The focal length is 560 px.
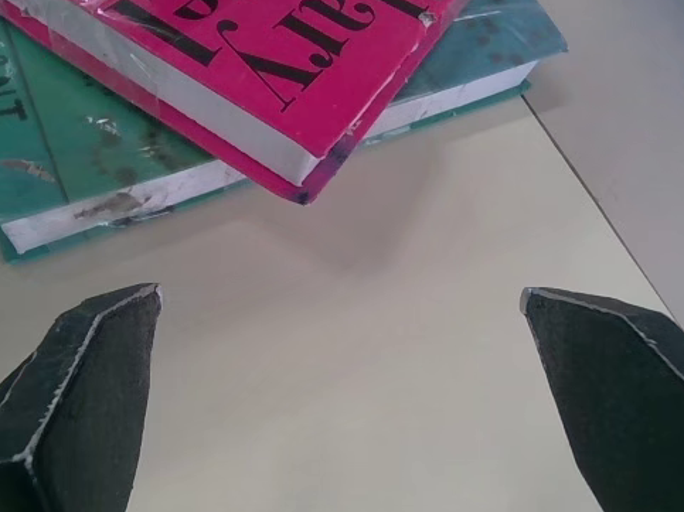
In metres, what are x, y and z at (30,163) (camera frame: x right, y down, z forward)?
(-0.098, -0.029, 0.169)

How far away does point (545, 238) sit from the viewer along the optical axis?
0.255 m

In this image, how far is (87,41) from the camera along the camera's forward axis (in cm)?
17.3

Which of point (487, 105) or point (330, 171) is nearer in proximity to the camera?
point (330, 171)

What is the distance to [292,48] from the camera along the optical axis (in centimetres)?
18.0

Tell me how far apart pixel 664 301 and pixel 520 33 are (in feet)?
0.451

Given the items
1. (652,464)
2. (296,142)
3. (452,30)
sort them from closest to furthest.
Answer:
(652,464)
(296,142)
(452,30)

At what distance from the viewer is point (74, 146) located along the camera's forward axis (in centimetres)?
17.6

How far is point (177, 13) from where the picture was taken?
173 mm

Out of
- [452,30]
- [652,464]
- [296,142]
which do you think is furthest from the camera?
[452,30]

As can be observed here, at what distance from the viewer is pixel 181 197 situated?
0.203 m

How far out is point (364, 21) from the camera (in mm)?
195

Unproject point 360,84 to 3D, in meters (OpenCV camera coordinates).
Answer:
(0.006, -0.056, 0.182)

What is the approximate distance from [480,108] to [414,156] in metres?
0.047

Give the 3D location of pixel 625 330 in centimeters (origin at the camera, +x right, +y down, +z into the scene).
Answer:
(3.8, 1.0, 7.8)

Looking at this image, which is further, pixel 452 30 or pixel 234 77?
pixel 452 30

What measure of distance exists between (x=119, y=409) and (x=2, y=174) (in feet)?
0.402

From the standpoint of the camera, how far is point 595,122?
0.955 feet

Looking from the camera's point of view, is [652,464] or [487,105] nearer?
[652,464]

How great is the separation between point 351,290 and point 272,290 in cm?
3.1

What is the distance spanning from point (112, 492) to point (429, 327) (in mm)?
162

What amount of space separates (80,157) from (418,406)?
0.476ft

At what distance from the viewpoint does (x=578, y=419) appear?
8.8cm
